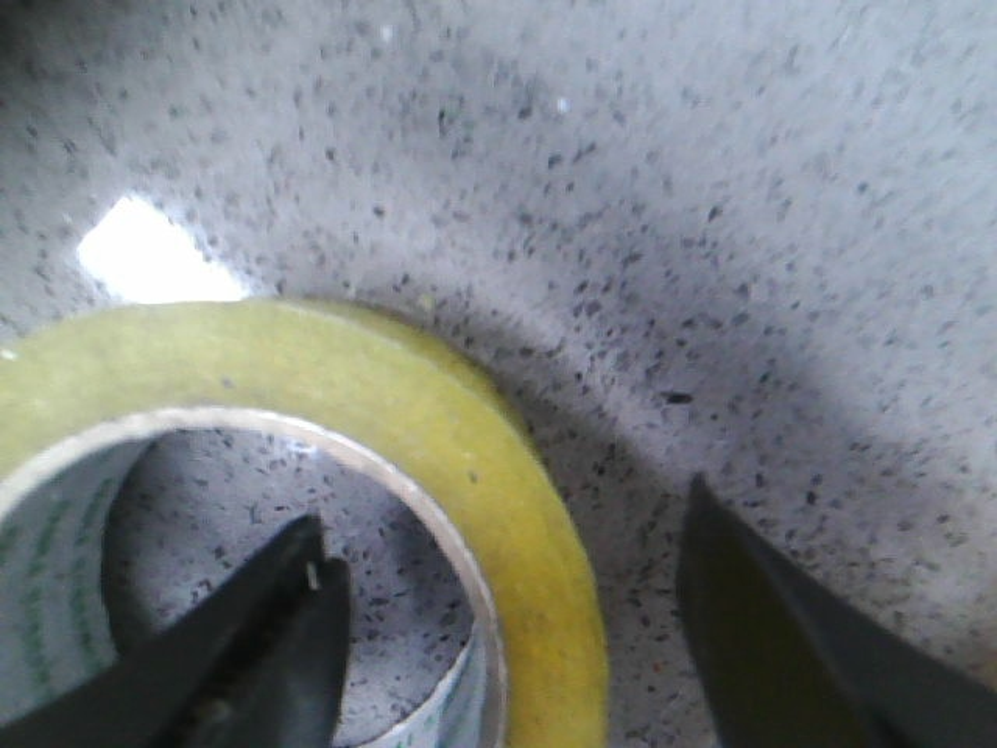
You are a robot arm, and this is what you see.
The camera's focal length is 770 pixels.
- Move the end effector until it points at the tape at (337, 377) — how far in each direction, sideways and vertical? Roughly is fine. Don't use digits.
- Left by two centimetres, up by three centimetres
